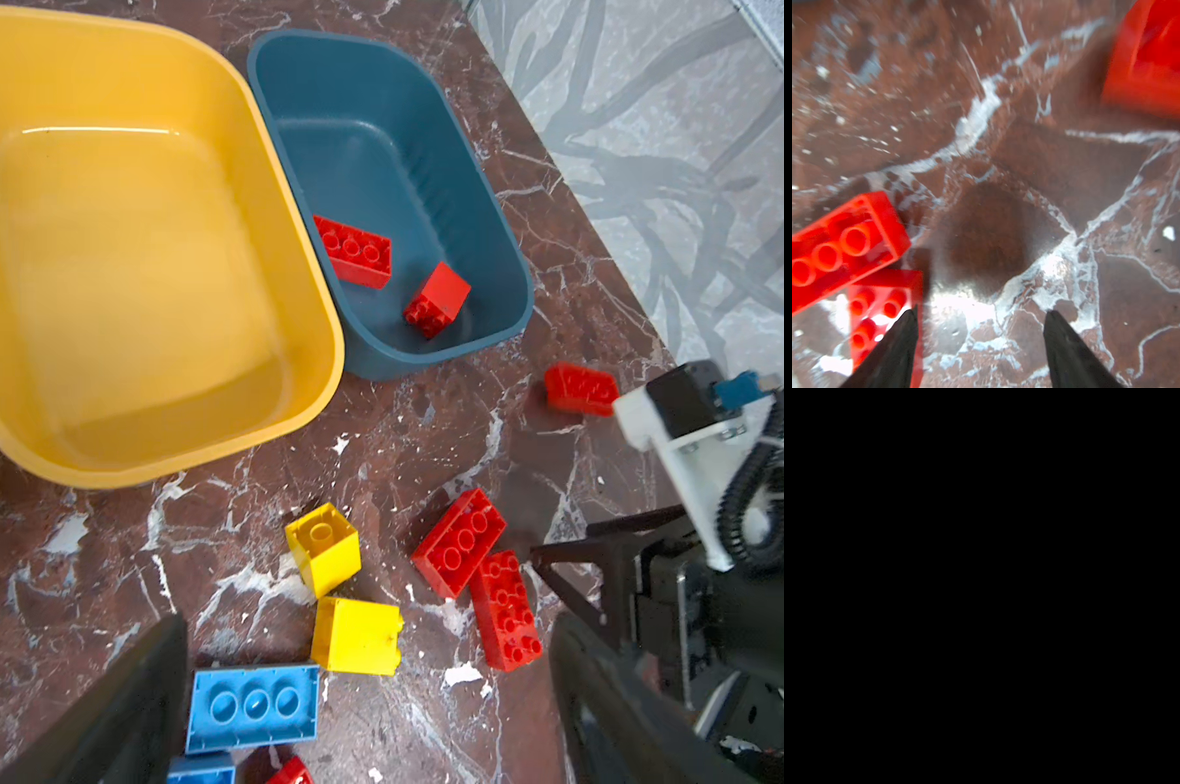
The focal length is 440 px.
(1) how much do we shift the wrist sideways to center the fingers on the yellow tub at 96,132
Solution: left by 17.5 cm
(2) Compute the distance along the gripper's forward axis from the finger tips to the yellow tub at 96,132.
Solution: around 27.2 cm
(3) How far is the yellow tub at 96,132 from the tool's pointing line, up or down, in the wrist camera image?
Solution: up by 10.0 cm
